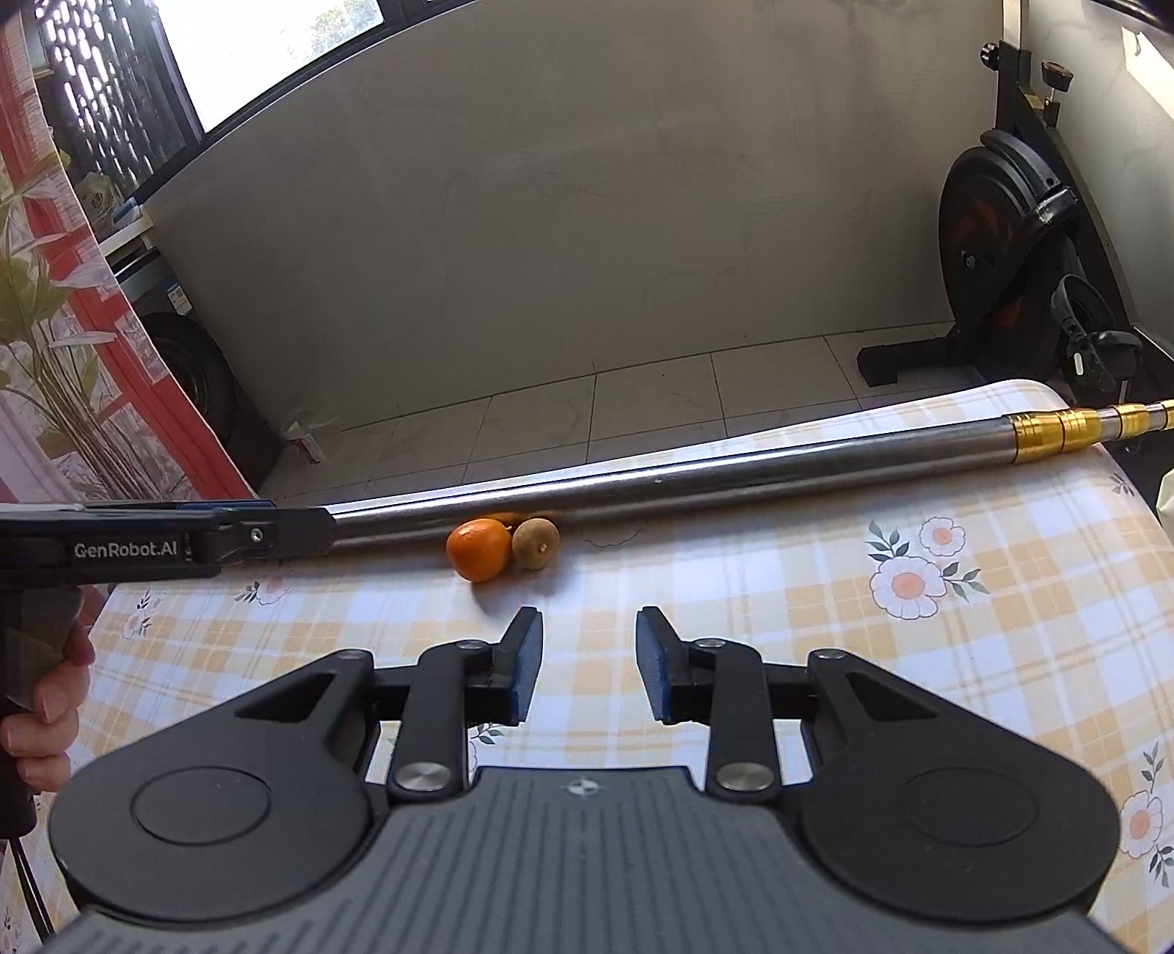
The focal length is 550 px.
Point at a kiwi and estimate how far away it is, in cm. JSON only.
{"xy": [536, 538], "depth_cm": 30.4}
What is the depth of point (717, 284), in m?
1.203
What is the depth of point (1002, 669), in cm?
18.2
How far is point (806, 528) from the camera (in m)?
0.279
